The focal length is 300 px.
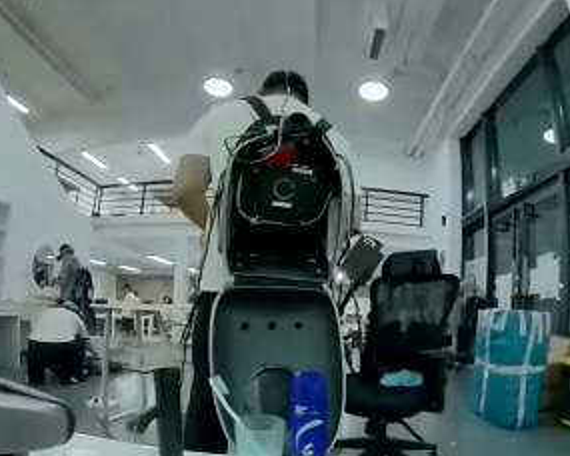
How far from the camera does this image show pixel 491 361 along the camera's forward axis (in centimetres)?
167.5

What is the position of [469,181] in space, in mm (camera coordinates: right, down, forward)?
(3022, -954, 4669)

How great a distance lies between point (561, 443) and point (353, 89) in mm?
5666

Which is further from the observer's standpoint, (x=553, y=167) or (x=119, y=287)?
(x=119, y=287)

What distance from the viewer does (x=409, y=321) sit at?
1351 millimetres

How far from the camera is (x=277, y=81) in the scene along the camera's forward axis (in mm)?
1056

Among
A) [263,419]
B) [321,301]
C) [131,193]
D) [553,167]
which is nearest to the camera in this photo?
[263,419]

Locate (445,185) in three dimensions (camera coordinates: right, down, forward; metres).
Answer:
(2.699, -0.869, 4.919)

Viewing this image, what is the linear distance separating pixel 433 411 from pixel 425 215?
17.009 ft

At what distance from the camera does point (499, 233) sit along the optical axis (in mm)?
3627

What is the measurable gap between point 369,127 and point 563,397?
5.526 metres

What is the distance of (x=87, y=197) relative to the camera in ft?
19.555

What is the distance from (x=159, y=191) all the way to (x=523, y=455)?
21.283 feet

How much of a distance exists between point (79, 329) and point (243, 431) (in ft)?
10.799

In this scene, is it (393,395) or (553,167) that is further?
(553,167)

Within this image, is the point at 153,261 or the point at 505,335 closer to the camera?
the point at 505,335

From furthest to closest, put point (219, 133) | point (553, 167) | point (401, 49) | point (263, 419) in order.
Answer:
point (401, 49) > point (553, 167) > point (219, 133) > point (263, 419)

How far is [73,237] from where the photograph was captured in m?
4.610

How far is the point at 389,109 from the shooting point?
18.013 feet

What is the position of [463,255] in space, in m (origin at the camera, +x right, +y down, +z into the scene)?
(2.877, 0.311, 4.433)

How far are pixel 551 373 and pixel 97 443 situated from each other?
2.655 metres

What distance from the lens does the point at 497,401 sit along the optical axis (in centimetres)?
151.1

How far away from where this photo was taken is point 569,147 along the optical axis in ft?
8.148
